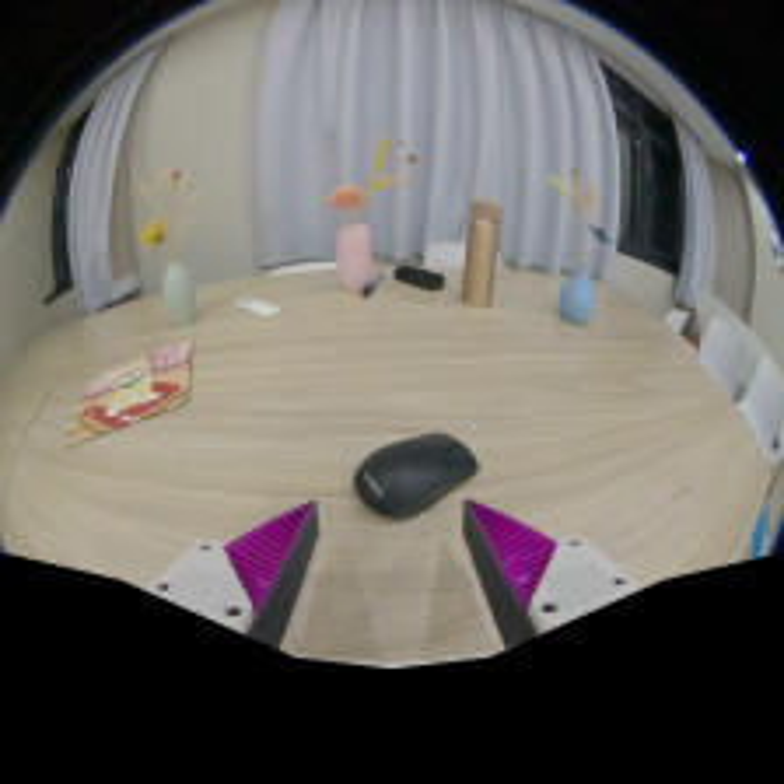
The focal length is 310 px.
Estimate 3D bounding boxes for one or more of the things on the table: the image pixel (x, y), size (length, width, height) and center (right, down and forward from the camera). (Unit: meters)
1. black computer mouse: [407, 477]; [0.096, 0.053, 0.030]; [0.020, 0.069, 0.242] m

